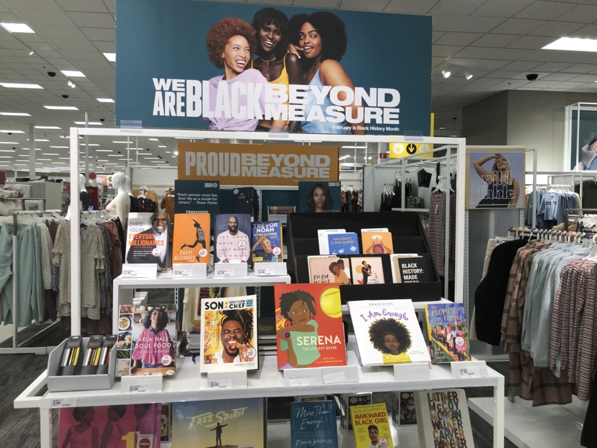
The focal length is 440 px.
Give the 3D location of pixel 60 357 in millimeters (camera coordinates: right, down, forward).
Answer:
(-894, 500, 1655)

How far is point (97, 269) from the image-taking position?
412 centimetres

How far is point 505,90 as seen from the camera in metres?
9.20

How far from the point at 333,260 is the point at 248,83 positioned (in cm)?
95

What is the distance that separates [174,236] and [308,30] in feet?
3.97

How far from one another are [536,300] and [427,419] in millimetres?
1211

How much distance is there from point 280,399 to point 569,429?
2.06 metres

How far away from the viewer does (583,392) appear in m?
2.31

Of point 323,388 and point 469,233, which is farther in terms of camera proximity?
point 469,233

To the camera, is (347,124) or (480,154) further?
(480,154)

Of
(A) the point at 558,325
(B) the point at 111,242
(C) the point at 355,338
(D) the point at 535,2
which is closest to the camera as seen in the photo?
(C) the point at 355,338

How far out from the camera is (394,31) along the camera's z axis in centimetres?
226

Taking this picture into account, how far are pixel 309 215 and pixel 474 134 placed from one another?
9.25 m

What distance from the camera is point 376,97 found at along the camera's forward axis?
2248 mm

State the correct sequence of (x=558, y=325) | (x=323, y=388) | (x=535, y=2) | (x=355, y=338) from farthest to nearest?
(x=535, y=2), (x=558, y=325), (x=355, y=338), (x=323, y=388)

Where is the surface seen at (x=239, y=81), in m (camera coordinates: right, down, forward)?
(-0.28, -0.69, 2.14)

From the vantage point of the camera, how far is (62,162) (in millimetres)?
25672

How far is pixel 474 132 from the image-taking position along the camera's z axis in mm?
10305

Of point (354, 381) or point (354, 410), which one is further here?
point (354, 410)

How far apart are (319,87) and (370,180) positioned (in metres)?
3.96

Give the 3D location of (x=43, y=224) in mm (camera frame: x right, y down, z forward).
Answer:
(-2557, 3, 4422)

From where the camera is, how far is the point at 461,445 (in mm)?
1970

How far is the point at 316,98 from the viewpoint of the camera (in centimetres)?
218
